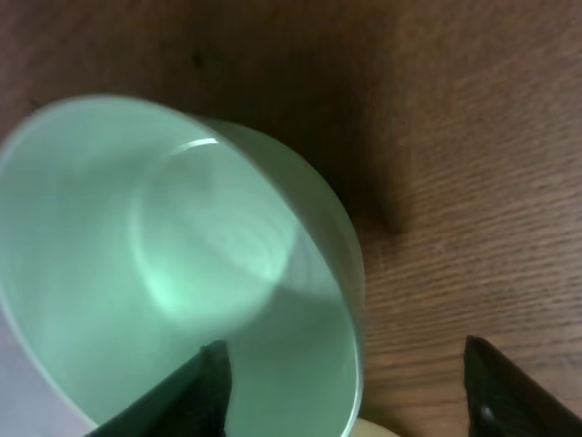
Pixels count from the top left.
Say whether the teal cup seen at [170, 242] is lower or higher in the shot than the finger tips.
higher
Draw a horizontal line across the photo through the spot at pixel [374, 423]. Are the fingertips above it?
yes
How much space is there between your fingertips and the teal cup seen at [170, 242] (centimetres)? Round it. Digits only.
9
